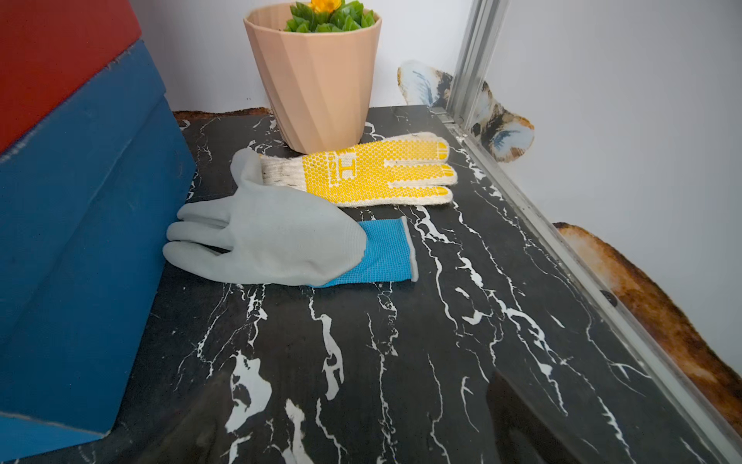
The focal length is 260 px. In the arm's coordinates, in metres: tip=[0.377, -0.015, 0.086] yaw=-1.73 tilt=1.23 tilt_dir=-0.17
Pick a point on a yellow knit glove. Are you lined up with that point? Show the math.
Yellow knit glove: at (392, 171)
Where the gripper would land if lowered vertically: (359, 426)
Gap right in the image: about 0.034 m
Gap up in the image: about 0.218 m
Image right, in the arm's axes = (cos(yaw), sin(yaw)) = (cos(-1.73), sin(-1.73)) = (-0.159, -0.987)
Image up, in the arm's axes = (-sin(yaw), cos(yaw)) = (0.987, -0.159)
Move = gap right * image right + gap up * image up = 0.034 * (-0.159, -0.987) + 0.218 * (0.987, -0.159) = (0.210, -0.068) m
Goal = tip + move = (0.377, -0.015) + (0.210, -0.068) = (0.587, -0.083) m
Distance to move = sqrt(0.210^2 + (-0.068)^2) = 0.221 m
Lined up (within 0.02 m)? 0.221 >= 0.02, so no
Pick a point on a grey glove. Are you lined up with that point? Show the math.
Grey glove: at (292, 240)
Where the gripper would land if lowered vertically: (359, 426)
Gap right in the image: about -0.056 m
Gap up in the image: about 0.111 m
Image right, in the arm's axes = (cos(yaw), sin(yaw)) = (cos(-1.73), sin(-1.73)) = (-0.159, -0.987)
Image up, in the arm's axes = (-sin(yaw), cos(yaw)) = (0.987, -0.159)
Move = gap right * image right + gap up * image up = -0.056 * (-0.159, -0.987) + 0.111 * (0.987, -0.159) = (0.118, 0.038) m
Goal = tip + move = (0.377, -0.015) + (0.118, 0.038) = (0.495, 0.023) m
Distance to move = sqrt(0.118^2 + 0.038^2) = 0.124 m
Lined up (within 0.02 m)? 0.124 >= 0.02, so no
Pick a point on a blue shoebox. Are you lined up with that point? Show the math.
Blue shoebox: at (96, 174)
Where the gripper would land if lowered vertically: (359, 426)
Gap right in the image: about -0.161 m
Gap up in the image: about 0.102 m
Image right, in the arm's axes = (cos(yaw), sin(yaw)) = (cos(-1.73), sin(-1.73)) = (-0.159, -0.987)
Image up, in the arm's axes = (-sin(yaw), cos(yaw)) = (0.987, -0.159)
Move = gap right * image right + gap up * image up = -0.161 * (-0.159, -0.987) + 0.102 * (0.987, -0.159) = (0.126, 0.143) m
Goal = tip + move = (0.377, -0.015) + (0.126, 0.143) = (0.503, 0.128) m
Distance to move = sqrt(0.126^2 + 0.143^2) = 0.191 m
Lined up (within 0.02 m)? 0.191 >= 0.02, so no
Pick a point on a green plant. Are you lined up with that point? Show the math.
Green plant: at (346, 20)
Where the gripper would land if lowered vertically: (359, 426)
Gap right in the image: about -0.019 m
Gap up in the image: about 0.283 m
Image right, in the arm's axes = (cos(yaw), sin(yaw)) = (cos(-1.73), sin(-1.73)) = (-0.159, -0.987)
Image up, in the arm's axes = (-sin(yaw), cos(yaw)) = (0.987, -0.159)
Move = gap right * image right + gap up * image up = -0.019 * (-0.159, -0.987) + 0.283 * (0.987, -0.159) = (0.282, -0.026) m
Goal = tip + move = (0.377, -0.015) + (0.282, -0.026) = (0.659, -0.041) m
Distance to move = sqrt(0.282^2 + (-0.026)^2) = 0.283 m
Lined up (within 0.02 m)? 0.283 >= 0.02, so no
